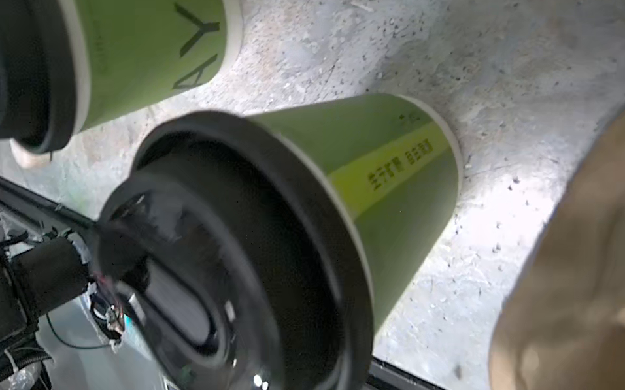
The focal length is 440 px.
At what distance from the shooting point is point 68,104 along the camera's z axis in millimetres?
159

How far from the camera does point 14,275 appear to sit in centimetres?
39.5

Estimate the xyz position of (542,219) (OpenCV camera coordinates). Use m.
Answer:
(0.086, 0.008, 0.175)

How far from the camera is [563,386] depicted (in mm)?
119

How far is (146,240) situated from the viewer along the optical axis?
0.112 m

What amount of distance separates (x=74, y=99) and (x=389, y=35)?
129mm

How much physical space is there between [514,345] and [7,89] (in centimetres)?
17.4

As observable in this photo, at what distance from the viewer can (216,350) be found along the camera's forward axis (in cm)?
11.0

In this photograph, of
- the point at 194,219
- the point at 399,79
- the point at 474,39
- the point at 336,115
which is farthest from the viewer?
the point at 399,79

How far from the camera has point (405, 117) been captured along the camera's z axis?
160mm

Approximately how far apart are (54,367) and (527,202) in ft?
2.571

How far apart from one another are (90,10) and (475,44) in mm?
145

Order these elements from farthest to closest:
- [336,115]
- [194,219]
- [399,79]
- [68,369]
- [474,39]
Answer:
[68,369], [399,79], [474,39], [336,115], [194,219]

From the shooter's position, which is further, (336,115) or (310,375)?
(336,115)

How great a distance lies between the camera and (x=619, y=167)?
0.085 meters

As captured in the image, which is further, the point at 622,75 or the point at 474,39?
the point at 474,39

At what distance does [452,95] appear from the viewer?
17.9 cm

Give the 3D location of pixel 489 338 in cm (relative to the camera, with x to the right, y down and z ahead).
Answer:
(7.7, 5.9, 20.6)

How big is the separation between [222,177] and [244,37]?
0.155 meters

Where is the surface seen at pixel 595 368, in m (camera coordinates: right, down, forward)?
(0.074, 0.043, 0.126)

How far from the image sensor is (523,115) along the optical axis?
0.546ft

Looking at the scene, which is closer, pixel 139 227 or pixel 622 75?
pixel 139 227

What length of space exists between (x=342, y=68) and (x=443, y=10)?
5.1cm
